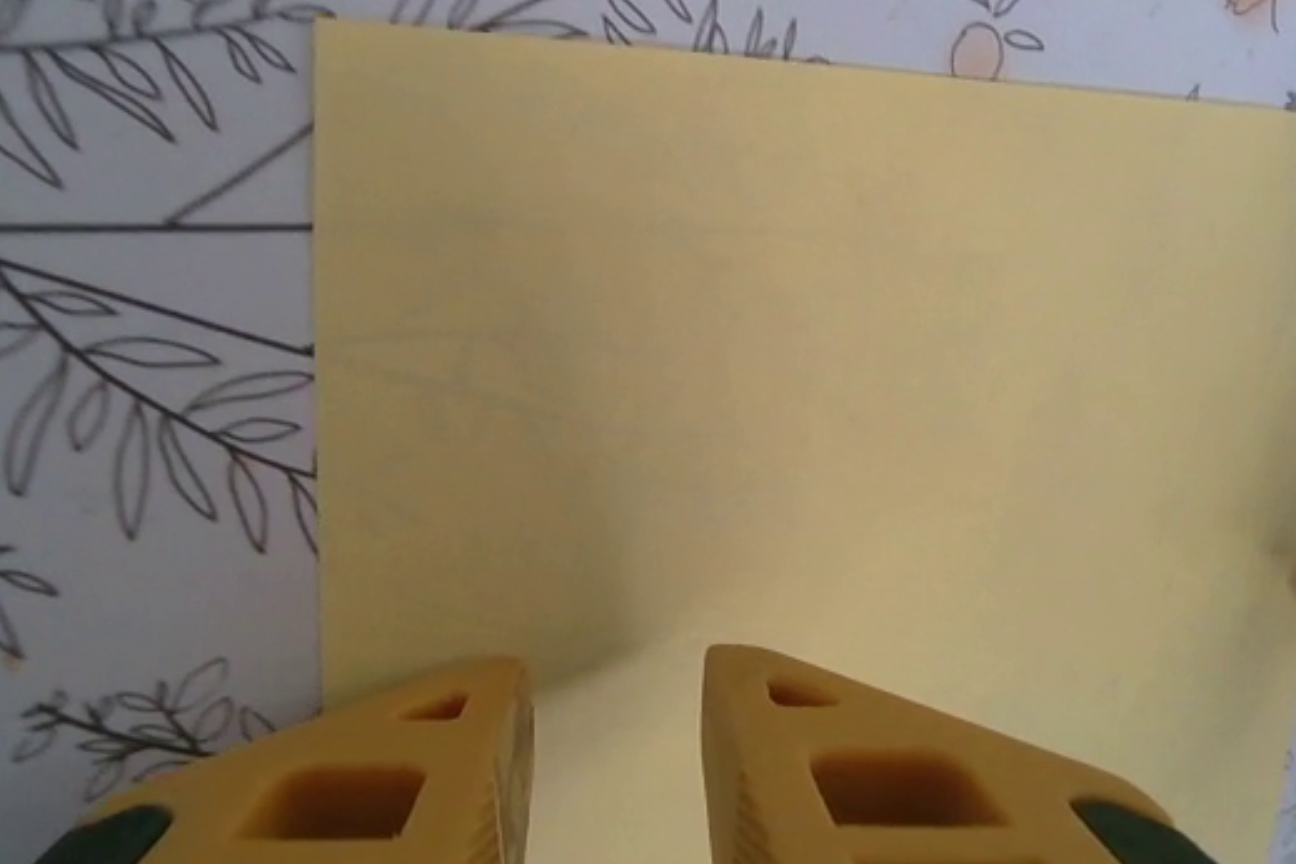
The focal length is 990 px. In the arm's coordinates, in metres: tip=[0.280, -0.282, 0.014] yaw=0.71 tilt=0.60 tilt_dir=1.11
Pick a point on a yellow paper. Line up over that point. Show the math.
Yellow paper: pixel (937, 388)
Spot straight below the gripper: (586, 672)
Gap right in the image ≈ 0.049 m
Gap up in the image ≈ 0.021 m
Image right, in the arm's axes = (cos(yaw), sin(yaw)) = (cos(0.71), sin(0.71)) = (0.758, 0.652)
Image up, in the arm's axes = (-sin(yaw), cos(yaw)) = (-0.652, 0.758)
Move = gap right × image right + gap up × image up = 0.049 × (0.758, 0.652) + 0.021 × (-0.652, 0.758) = (0.023, 0.048) m
New position = tip + move = (0.280, -0.282) + (0.023, 0.048) = (0.303, -0.234) m
Length of the move = √(0.023² + 0.048²) = 0.053 m
Lined up already (within 0.02 m)? 0.053 ≥ 0.02, so no
